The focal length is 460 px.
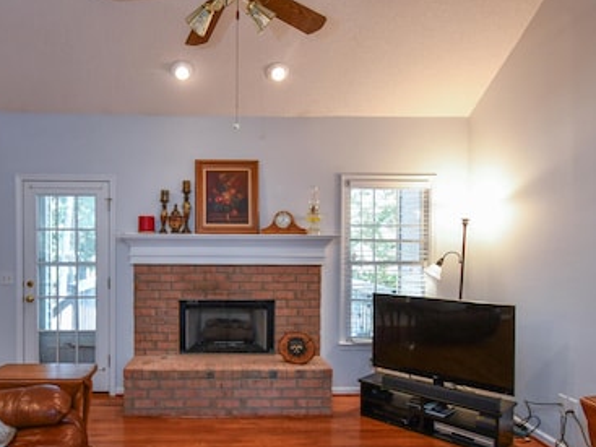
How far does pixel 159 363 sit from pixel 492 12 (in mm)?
3803

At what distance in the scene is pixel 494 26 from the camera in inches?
148

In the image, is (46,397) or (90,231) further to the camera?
(90,231)

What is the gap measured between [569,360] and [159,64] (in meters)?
3.74

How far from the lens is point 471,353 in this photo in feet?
11.8

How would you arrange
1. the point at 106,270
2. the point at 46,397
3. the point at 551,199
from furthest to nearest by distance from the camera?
the point at 106,270 > the point at 551,199 > the point at 46,397

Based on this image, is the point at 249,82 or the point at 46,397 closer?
the point at 46,397

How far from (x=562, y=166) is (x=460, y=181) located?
131cm

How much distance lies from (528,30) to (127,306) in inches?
158

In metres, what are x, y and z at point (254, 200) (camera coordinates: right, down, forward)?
(-0.43, -0.21, 4.36)

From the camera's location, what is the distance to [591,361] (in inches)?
124

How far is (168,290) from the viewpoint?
4187 mm

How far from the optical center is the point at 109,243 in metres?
4.18

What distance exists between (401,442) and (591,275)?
1693 millimetres

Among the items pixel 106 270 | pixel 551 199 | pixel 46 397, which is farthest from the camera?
pixel 106 270

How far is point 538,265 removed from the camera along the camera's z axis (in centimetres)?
365

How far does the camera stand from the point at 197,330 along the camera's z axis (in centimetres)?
429

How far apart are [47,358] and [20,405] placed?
6.43 ft

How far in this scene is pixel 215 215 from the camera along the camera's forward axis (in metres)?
4.32

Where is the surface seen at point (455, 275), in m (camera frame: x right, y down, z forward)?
(1.46, 0.50, 4.62)

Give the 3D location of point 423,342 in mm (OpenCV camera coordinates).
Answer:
(974, 954, 3847)

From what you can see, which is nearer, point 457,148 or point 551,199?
point 551,199

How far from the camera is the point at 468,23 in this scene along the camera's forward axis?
3714 millimetres
